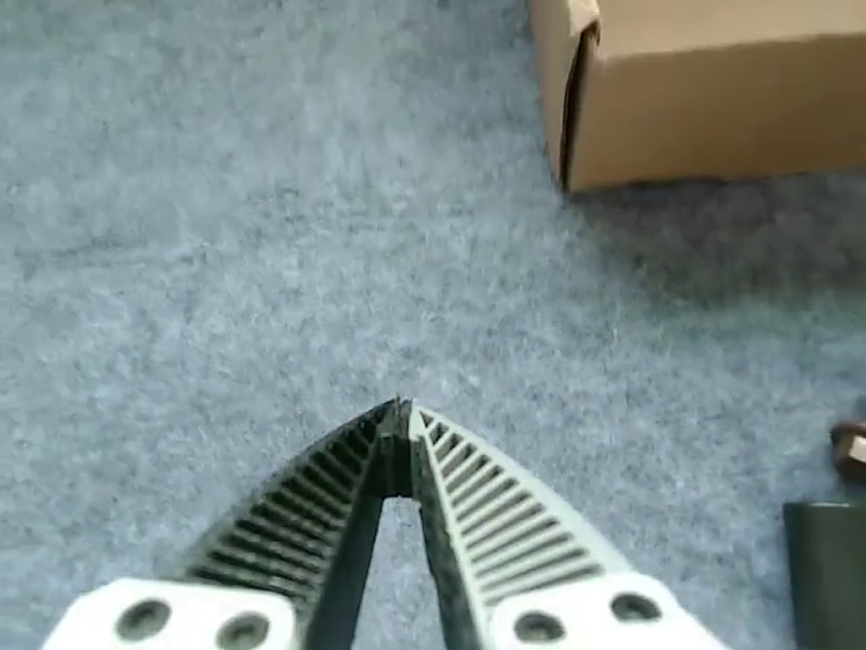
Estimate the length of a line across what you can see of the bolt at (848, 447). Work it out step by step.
Physical size ≈ 1.5 cm
Endpoints: (848, 421), (848, 480)
Size in the image = 480 - 421 = 59 px
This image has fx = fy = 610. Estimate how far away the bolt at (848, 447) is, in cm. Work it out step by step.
Distance from the camera = focal length × physical size / size in the image = 610 × 1.5 / 59 = 15.5 cm
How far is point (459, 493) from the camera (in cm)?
9.9
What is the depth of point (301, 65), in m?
0.228
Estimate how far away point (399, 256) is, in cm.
19.6
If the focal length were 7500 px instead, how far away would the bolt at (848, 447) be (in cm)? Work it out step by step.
Distance from the camera = focal length × physical size / size in the image = 7500 × 1.5 / 59 = 190.7 cm
